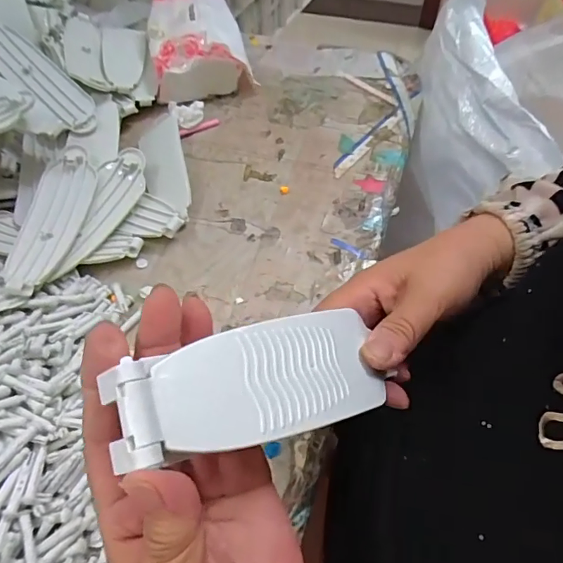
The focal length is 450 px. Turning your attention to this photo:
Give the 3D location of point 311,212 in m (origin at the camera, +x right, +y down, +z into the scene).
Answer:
(0.029, -0.067, 0.443)

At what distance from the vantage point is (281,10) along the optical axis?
1081 millimetres

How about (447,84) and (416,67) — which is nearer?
(447,84)

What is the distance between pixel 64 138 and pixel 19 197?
0.077m

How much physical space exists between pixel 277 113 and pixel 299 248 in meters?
0.196

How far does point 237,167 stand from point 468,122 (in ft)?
0.798

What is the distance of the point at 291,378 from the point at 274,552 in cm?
7.5

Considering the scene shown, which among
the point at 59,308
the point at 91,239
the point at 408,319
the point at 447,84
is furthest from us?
the point at 447,84

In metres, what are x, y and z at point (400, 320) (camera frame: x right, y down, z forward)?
(0.064, 0.021, 0.245)

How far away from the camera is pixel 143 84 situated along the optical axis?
1.774 ft

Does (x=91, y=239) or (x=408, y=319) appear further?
(x=91, y=239)

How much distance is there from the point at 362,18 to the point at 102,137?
6.484ft

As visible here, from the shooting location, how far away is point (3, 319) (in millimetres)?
360

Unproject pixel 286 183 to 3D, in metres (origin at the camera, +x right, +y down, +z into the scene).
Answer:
(0.005, -0.101, 0.467)

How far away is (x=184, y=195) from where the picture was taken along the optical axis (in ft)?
1.454

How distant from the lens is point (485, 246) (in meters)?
0.280

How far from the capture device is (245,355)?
183mm

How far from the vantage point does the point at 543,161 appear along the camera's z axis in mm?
426

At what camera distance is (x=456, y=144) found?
18.94 inches

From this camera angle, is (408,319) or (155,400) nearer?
(155,400)

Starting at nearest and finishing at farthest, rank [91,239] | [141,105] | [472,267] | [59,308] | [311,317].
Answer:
[311,317] < [472,267] < [59,308] < [91,239] < [141,105]

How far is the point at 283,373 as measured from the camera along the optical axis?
0.193m

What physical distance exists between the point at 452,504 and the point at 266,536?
0.114m
